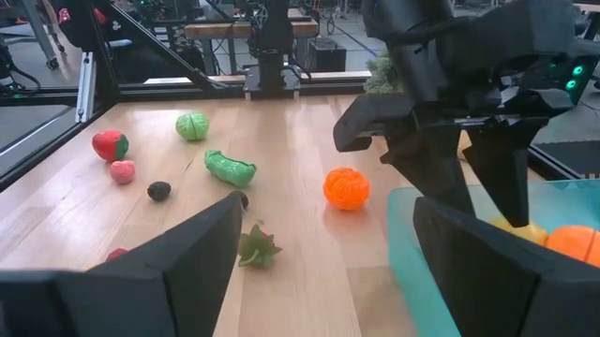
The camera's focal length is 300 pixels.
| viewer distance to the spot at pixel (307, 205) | 362 mm |
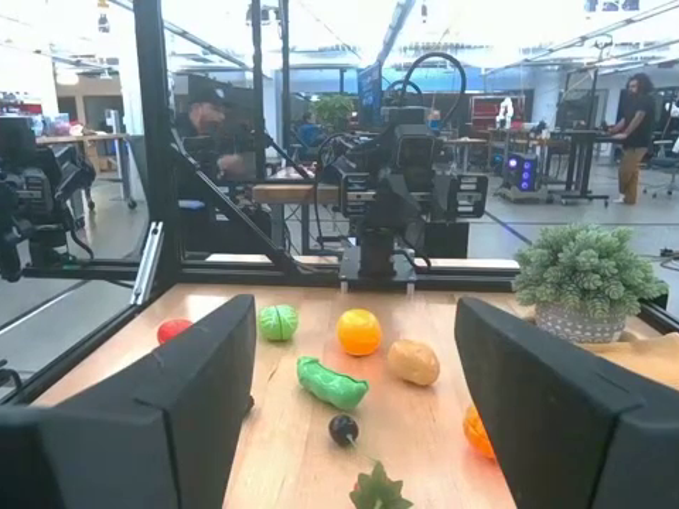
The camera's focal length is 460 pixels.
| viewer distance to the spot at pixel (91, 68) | 4561 mm |
